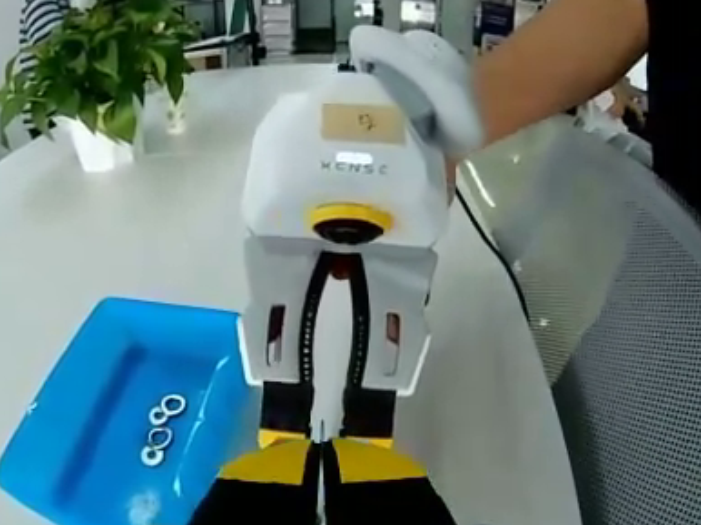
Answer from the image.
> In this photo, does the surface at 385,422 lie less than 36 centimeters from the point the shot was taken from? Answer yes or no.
Yes.
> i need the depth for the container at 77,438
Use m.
Around 0.193 meters.
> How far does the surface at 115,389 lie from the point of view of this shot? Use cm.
Around 23.6 centimeters.
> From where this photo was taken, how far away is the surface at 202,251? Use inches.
Around 15.3 inches.
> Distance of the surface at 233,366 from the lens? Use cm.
Around 22.7 centimeters.
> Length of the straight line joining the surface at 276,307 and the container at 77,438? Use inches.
Around 7.4 inches.
